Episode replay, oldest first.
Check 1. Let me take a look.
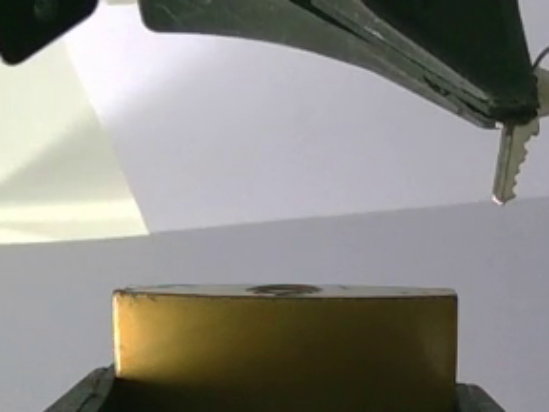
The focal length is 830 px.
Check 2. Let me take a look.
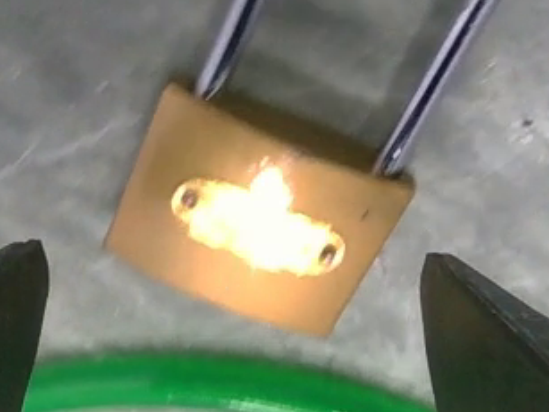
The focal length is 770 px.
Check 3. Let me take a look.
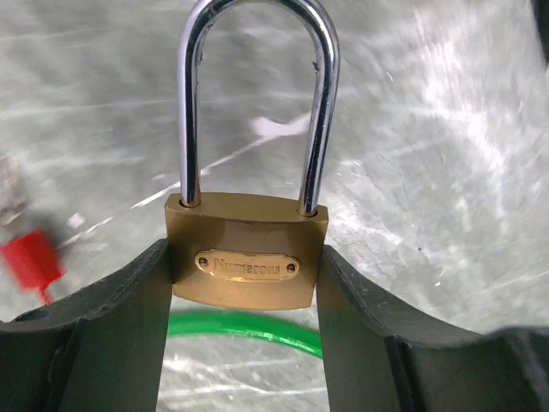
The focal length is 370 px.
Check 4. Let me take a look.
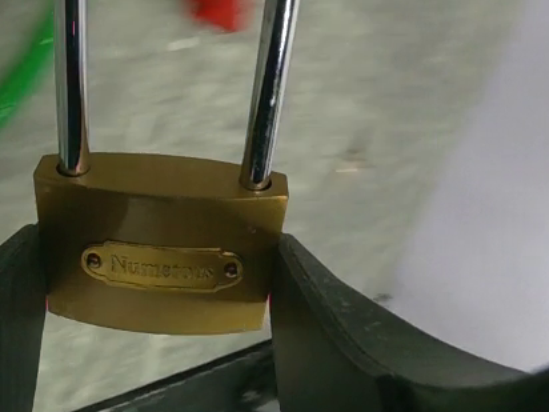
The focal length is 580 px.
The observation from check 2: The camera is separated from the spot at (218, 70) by 16.4 cm.
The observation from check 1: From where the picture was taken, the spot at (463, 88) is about 19.5 cm away.
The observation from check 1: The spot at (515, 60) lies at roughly 19.5 cm from the camera.
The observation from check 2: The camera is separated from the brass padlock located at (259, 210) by 16.4 cm.
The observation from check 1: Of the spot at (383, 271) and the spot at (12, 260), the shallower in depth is the spot at (383, 271).
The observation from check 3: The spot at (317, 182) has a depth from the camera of 12.7 cm.
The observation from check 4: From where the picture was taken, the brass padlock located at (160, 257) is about 12.5 cm away.
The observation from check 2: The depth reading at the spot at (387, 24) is 15.8 cm.
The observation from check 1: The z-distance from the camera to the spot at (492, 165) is 99.0 cm.
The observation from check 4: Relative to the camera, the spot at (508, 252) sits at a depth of 83.6 cm.
